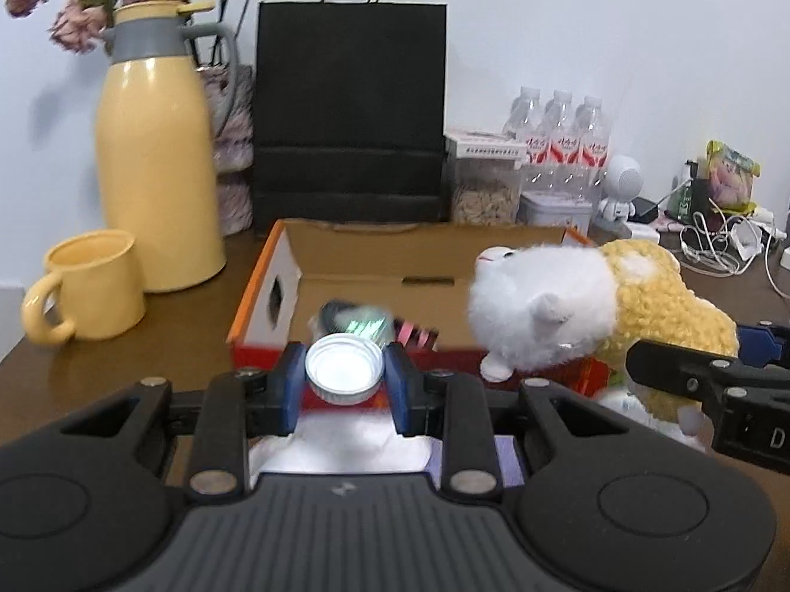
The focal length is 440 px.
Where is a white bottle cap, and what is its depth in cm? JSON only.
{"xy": [344, 369], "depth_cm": 14.2}
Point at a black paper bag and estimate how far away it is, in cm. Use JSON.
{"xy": [350, 117], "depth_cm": 56.5}
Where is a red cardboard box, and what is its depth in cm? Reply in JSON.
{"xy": [262, 295], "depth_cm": 33.7}
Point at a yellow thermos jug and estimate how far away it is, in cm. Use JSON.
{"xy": [157, 158], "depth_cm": 41.2}
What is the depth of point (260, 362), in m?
0.26
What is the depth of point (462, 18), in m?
0.61
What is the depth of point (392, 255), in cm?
47.8
